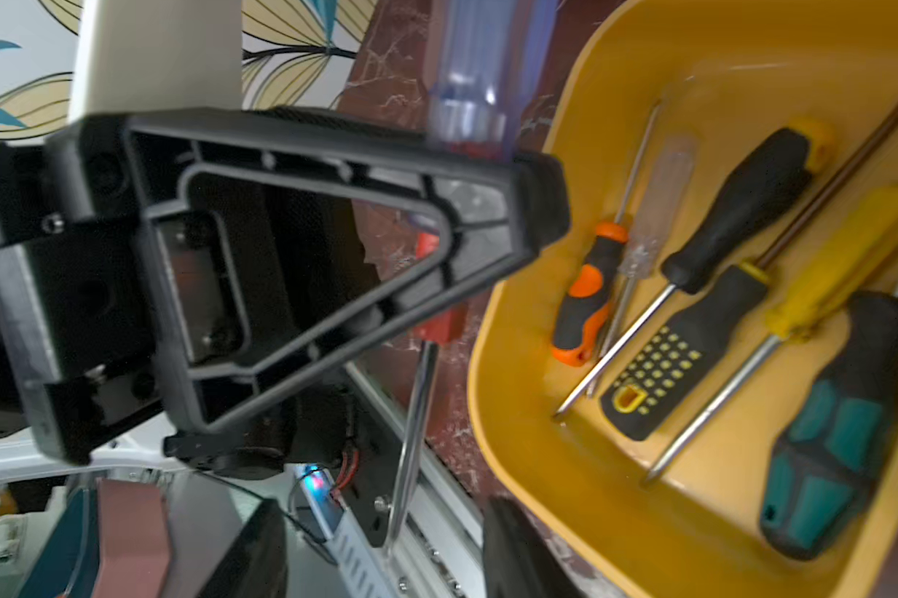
The orange screwdriver: nearer than 8.8 cm to the end effector's fingertips? Return a boolean. -> False
